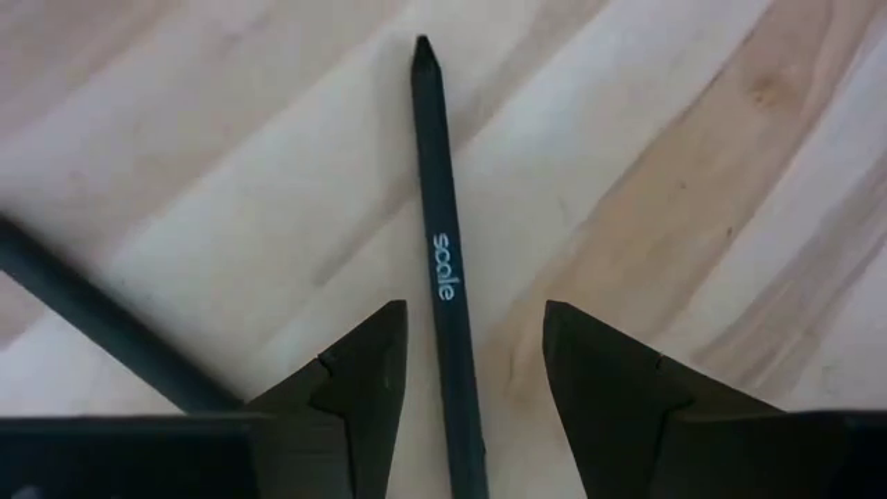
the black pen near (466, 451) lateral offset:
Left 0.4 cm.
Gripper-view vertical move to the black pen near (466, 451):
Down.
